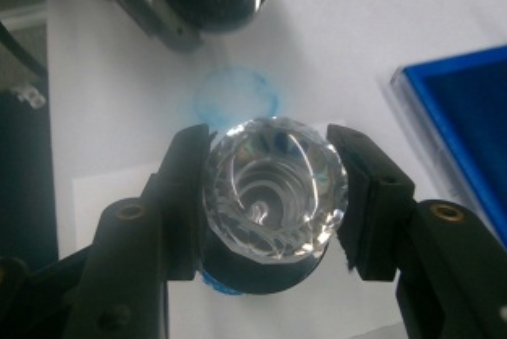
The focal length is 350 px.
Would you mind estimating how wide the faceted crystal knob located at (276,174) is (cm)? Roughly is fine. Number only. 3
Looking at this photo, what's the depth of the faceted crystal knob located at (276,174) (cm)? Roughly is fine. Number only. 9
